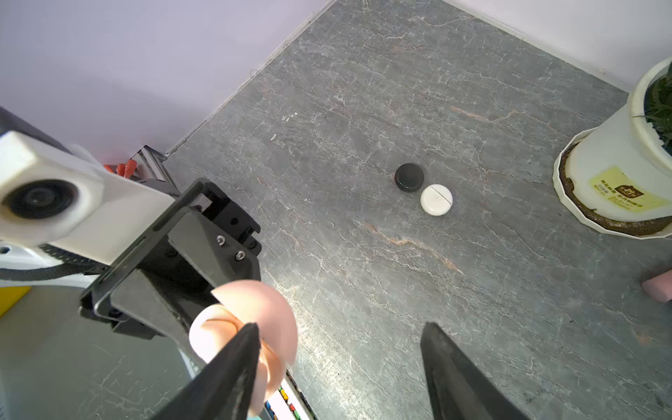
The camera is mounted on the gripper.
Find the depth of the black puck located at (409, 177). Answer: 41.0 cm
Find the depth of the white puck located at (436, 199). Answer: 38.7 cm
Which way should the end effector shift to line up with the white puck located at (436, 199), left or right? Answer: right
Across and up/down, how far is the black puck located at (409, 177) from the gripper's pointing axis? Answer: 12.2 cm to the right, 5.7 cm down
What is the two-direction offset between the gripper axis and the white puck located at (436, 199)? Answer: 15.9 cm to the right, 7.8 cm down
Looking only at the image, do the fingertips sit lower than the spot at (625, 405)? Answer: no
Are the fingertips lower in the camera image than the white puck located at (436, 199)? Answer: yes
